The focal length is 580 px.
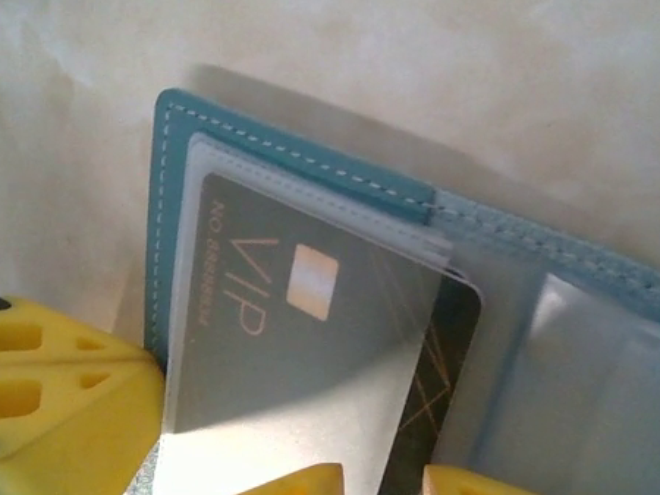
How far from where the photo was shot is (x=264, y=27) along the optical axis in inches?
4.14

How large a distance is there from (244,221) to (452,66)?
0.141 ft

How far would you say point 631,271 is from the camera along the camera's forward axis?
0.072 meters

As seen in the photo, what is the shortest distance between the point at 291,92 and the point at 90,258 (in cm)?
7.2

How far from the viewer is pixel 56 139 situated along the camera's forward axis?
5.72 inches

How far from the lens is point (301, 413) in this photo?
4.00 inches

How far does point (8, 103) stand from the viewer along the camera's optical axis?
0.154 m

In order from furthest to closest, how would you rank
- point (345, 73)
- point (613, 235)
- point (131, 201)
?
1. point (131, 201)
2. point (345, 73)
3. point (613, 235)

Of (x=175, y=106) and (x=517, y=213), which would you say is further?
(x=175, y=106)

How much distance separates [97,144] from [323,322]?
0.075 metres

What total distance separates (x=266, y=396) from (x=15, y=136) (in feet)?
0.330

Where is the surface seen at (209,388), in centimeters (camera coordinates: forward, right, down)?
(11.5, -2.4, 2.8)

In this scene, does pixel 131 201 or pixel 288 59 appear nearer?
pixel 288 59

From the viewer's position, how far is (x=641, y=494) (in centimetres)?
7.0

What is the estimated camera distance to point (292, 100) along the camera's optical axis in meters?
0.104

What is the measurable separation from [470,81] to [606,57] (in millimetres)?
19

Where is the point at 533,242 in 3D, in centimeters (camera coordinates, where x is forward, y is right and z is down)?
(7.7, 2.8, -0.1)

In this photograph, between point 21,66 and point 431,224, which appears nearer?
point 431,224

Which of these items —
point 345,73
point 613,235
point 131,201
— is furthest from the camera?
point 131,201

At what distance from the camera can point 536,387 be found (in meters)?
0.078

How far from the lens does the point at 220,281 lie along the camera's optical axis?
10.8cm

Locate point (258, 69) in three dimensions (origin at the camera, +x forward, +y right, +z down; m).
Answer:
(0.107, -0.013, -0.032)
